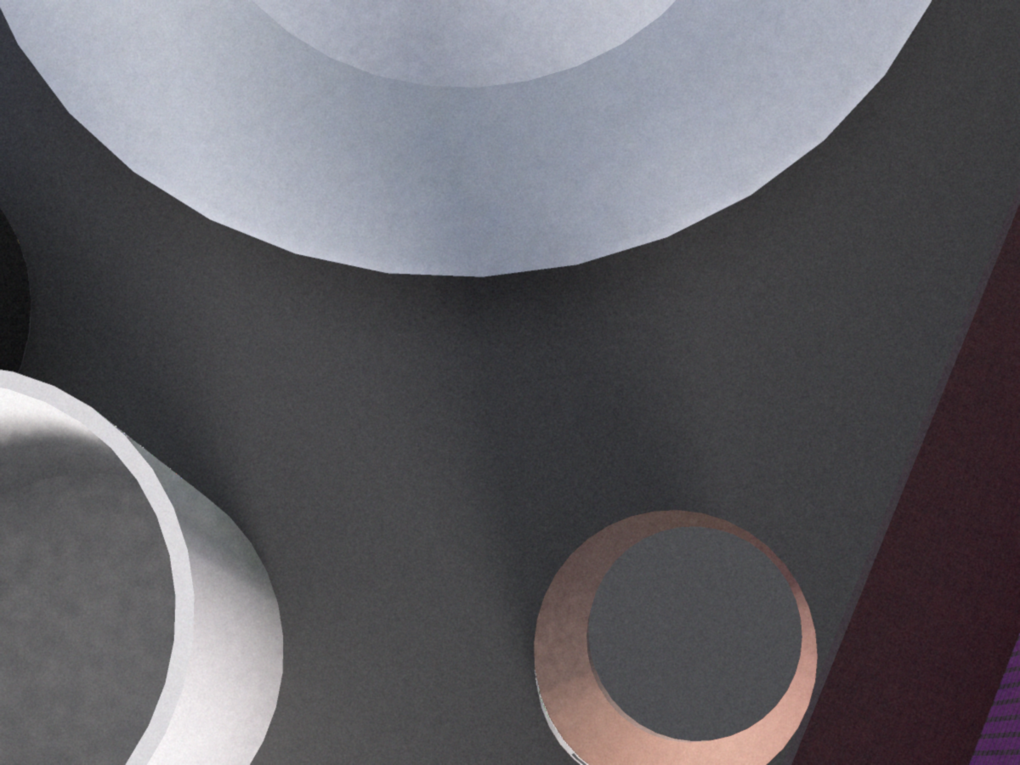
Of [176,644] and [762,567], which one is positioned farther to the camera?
[176,644]

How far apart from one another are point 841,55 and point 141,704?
20.6cm

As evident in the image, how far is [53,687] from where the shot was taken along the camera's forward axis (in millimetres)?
356

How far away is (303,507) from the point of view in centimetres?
36.7

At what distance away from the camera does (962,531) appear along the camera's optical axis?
1096 millimetres

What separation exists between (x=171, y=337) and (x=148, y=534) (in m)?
0.045

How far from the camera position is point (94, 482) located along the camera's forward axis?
1.199 feet

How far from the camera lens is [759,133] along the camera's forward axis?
1.201 feet

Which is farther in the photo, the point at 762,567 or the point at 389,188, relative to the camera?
the point at 389,188

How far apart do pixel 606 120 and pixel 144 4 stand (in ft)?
0.356

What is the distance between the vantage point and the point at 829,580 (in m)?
0.361

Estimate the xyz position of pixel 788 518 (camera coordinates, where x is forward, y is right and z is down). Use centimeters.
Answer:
(36.4, 6.0, 3.0)

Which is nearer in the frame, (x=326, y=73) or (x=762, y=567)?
(x=762, y=567)

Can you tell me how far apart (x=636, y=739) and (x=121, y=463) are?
13.8cm

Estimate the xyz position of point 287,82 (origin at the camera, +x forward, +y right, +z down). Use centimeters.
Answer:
(38.1, -5.0, -6.8)

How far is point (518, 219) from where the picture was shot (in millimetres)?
364

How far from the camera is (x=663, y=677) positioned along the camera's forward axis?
0.235 metres
